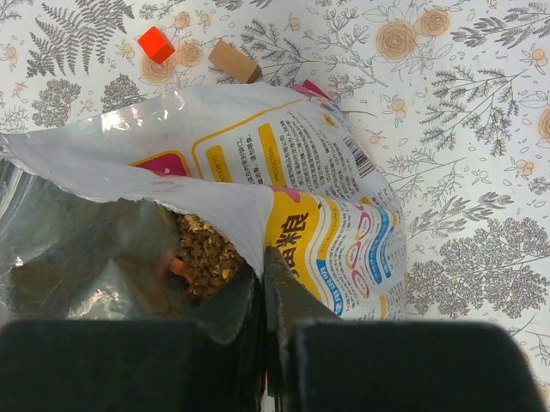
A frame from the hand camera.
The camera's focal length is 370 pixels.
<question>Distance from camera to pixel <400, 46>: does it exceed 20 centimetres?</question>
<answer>yes</answer>
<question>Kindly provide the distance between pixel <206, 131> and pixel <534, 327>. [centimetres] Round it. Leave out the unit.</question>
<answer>40</answer>
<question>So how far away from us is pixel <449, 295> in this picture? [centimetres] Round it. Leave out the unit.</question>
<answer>40</answer>
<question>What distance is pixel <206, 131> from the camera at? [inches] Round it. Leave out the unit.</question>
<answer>7</answer>
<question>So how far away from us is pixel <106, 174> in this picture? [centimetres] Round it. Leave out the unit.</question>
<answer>14</answer>
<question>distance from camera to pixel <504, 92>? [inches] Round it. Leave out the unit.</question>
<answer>15</answer>
